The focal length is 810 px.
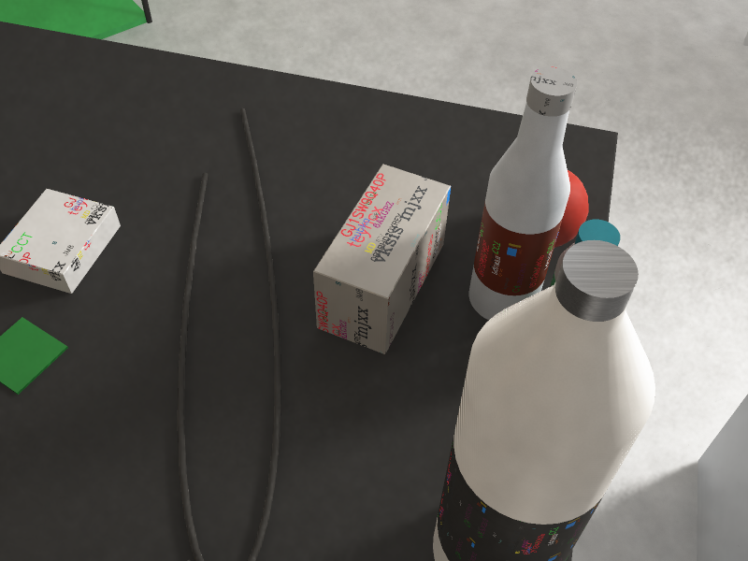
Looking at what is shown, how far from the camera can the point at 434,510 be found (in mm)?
583

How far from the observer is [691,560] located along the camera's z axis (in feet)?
3.96

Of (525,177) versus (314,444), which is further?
(314,444)

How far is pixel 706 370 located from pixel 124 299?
108.3cm

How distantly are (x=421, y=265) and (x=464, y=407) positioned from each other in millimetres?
284

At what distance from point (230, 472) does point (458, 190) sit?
35.2 centimetres

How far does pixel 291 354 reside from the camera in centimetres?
66.4

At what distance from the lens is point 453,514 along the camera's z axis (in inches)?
18.74

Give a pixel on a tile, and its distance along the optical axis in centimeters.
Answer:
[26, 354], 65.7 centimeters

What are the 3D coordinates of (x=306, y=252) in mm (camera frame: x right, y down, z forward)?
(-62, -25, 733)

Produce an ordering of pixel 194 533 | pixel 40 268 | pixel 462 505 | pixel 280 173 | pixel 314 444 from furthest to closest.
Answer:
pixel 280 173, pixel 40 268, pixel 314 444, pixel 194 533, pixel 462 505

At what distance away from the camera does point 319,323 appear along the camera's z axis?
672 millimetres

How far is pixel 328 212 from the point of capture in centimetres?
76.4

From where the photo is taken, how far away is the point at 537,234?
0.60m

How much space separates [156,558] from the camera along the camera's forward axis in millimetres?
558

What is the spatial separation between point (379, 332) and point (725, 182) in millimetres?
1318

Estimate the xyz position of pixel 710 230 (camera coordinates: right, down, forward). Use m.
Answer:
(0.676, -0.101, 1.622)

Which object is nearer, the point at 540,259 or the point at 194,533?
the point at 194,533
